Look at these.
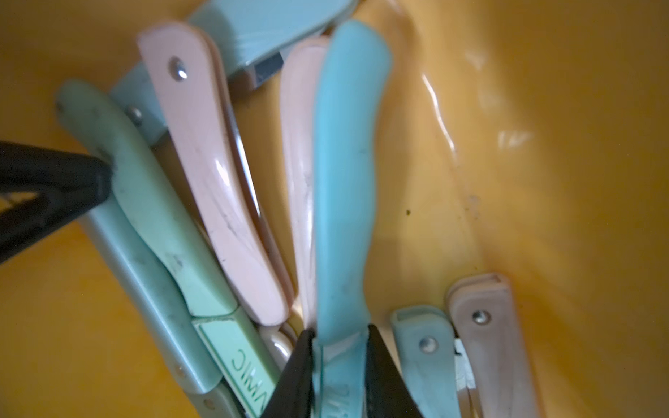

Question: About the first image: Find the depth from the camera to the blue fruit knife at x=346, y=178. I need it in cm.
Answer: Approx. 7.3 centimetres.

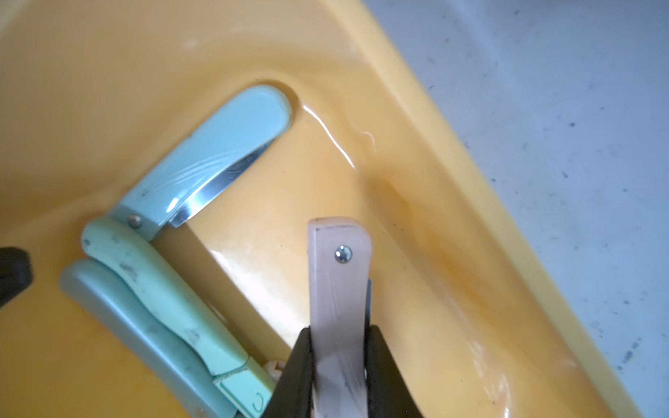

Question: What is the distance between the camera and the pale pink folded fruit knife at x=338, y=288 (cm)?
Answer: Approx. 8.4 centimetres.

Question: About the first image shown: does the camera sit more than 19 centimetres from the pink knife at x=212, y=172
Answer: No.

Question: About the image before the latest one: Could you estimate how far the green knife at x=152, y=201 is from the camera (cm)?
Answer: Approx. 8.3 centimetres.

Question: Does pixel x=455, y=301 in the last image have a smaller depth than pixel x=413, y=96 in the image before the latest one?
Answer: No.

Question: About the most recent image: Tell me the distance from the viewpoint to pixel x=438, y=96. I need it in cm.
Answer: Approx. 10.9 centimetres.

